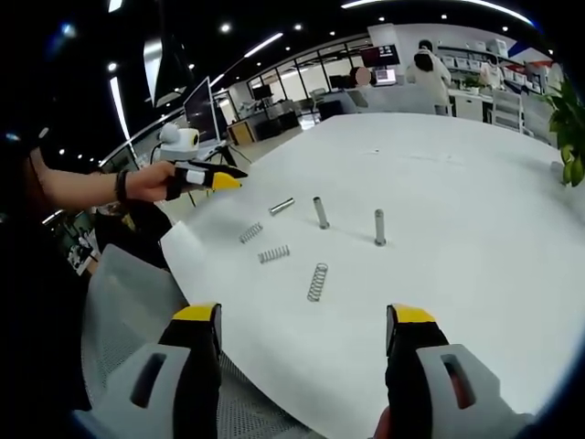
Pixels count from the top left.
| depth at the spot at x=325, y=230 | 326 millimeters |
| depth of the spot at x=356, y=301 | 212 millimeters |
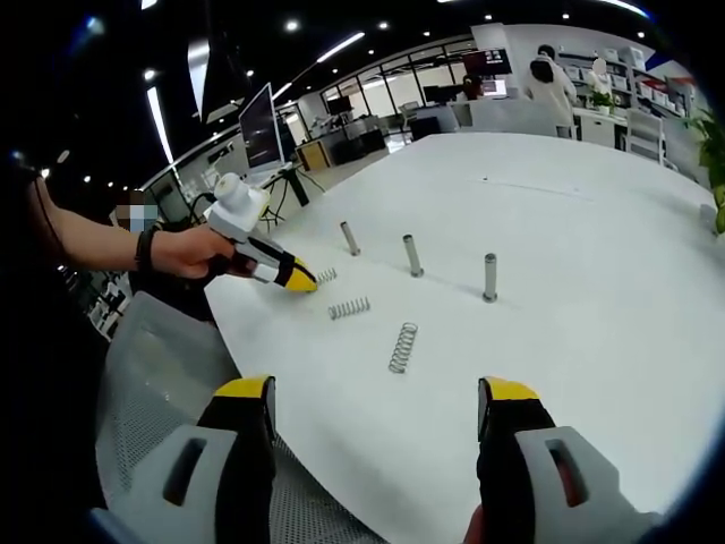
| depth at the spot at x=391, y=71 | 4248 millimeters |
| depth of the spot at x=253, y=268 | 291 millimeters |
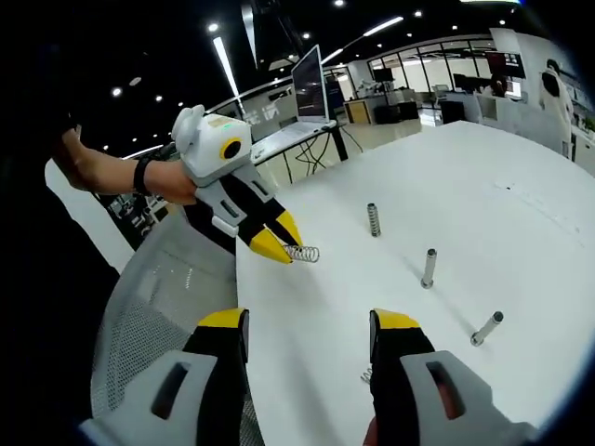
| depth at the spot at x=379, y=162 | 544 millimeters |
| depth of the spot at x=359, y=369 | 161 millimeters |
